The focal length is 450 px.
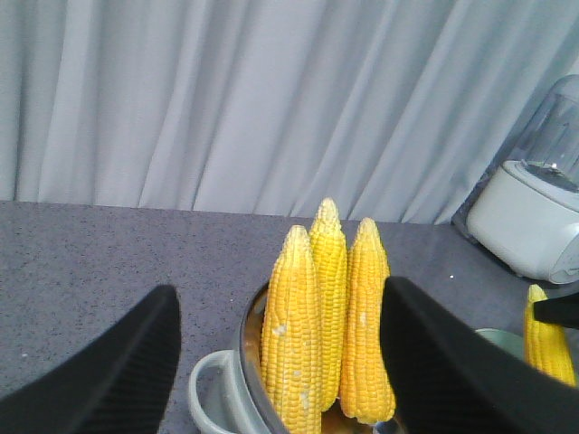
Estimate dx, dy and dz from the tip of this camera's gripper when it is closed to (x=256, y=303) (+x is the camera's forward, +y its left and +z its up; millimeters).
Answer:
(255, 20, -57)

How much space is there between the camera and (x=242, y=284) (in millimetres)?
604

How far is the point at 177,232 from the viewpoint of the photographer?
662mm

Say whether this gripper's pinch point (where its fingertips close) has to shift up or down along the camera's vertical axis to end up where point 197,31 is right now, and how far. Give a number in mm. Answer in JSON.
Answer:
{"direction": "up", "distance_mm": 237}

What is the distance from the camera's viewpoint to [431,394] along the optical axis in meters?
0.089

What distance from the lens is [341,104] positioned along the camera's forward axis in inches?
27.96

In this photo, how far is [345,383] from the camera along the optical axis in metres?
0.392

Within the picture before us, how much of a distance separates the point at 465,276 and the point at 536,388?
0.809m

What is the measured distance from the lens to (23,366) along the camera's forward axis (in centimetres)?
41.4

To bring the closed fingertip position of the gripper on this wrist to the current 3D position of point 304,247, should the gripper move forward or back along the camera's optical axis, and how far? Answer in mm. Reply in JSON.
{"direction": "forward", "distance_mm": 250}

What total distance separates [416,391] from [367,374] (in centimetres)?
31.5

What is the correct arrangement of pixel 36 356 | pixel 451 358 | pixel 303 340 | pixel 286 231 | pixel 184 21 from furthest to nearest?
pixel 286 231, pixel 184 21, pixel 36 356, pixel 303 340, pixel 451 358

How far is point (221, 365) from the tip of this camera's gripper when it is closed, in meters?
0.230

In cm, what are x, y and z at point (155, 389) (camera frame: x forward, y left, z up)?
(9.8, 2.7, -4.1)

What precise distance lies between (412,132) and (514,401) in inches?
31.20

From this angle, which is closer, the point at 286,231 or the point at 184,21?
the point at 184,21

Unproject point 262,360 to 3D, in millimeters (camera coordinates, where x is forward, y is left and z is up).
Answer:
(346, 13, -124)

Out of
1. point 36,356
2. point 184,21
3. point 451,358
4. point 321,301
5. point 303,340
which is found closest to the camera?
point 451,358

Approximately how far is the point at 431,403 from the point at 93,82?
565mm

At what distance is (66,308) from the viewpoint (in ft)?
1.589

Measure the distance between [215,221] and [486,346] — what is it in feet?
2.135

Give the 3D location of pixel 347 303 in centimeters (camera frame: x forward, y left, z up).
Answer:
(41.6, -6.3, -9.7)

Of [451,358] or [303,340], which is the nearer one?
[451,358]

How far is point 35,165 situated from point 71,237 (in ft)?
0.366

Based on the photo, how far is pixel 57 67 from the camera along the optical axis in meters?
0.546

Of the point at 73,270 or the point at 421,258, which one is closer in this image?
the point at 73,270

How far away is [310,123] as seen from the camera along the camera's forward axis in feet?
2.388
